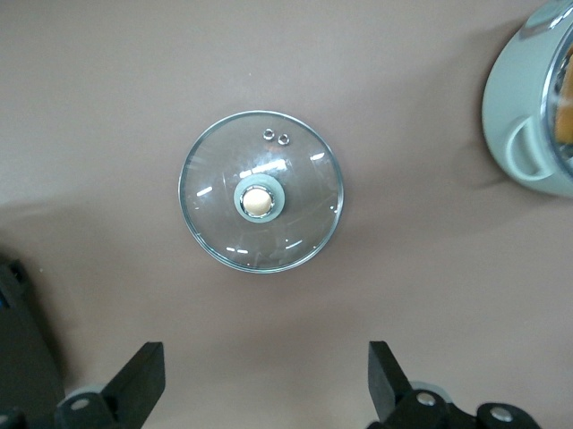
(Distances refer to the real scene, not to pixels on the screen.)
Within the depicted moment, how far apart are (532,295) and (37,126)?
0.79 m

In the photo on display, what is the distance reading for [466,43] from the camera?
461mm

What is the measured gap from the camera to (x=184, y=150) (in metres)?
0.50

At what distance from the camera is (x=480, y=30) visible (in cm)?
45.8

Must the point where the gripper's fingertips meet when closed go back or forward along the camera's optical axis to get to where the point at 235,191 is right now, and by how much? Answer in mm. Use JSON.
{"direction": "forward", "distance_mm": 346}

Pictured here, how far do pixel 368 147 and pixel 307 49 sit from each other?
15.6 centimetres

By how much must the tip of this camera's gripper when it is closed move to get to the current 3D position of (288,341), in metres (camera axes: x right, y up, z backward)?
(0.009, -0.140, -0.403)

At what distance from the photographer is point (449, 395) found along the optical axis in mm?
591

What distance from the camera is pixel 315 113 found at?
19.06 inches

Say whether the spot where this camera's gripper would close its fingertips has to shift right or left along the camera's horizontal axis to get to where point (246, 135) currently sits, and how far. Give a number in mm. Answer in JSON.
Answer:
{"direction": "left", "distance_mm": 50}

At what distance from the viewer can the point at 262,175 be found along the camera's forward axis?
1.566ft

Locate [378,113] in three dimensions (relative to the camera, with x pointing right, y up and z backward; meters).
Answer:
(0.124, 0.147, -0.483)

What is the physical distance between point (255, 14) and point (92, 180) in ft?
1.08

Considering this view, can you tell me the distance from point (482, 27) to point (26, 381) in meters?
0.81

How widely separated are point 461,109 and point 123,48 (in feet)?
1.55

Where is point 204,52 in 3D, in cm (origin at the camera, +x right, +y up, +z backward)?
(-11.5, 22.5, -46.6)

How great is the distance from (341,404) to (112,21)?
68.4 centimetres

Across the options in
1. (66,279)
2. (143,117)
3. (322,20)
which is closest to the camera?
(322,20)

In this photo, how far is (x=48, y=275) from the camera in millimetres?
542

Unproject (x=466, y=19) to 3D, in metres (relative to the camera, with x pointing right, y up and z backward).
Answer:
(0.235, 0.264, -0.455)

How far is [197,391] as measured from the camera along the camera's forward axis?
1.937 feet

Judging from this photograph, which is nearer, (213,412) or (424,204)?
(424,204)

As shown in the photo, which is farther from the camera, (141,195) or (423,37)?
(141,195)

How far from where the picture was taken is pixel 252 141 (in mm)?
494

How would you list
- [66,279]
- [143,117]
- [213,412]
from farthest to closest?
1. [213,412]
2. [66,279]
3. [143,117]

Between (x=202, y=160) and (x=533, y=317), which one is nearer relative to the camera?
(x=202, y=160)

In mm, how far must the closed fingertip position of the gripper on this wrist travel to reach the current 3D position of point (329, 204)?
367
